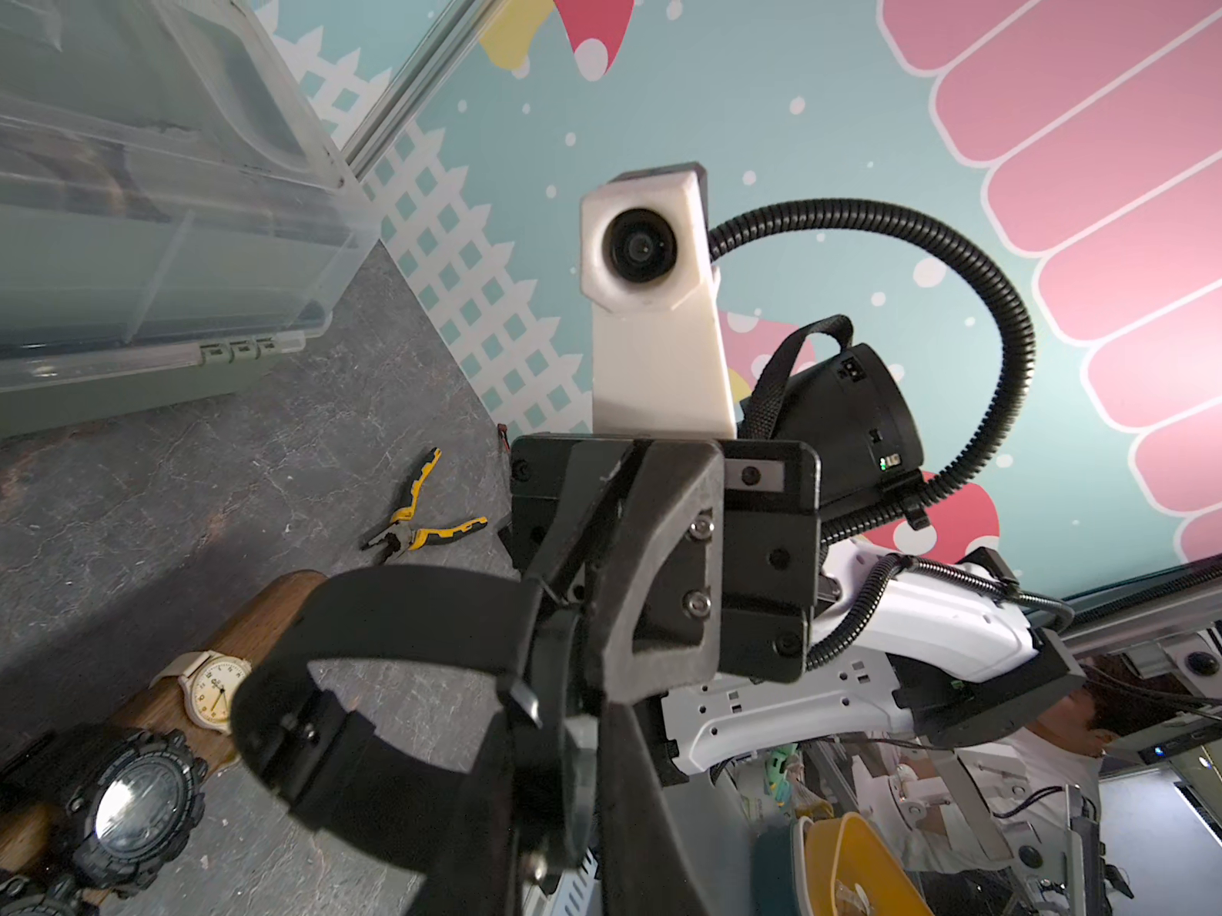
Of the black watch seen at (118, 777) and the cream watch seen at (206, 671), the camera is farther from the cream watch.
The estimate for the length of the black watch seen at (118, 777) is 7.3 cm.
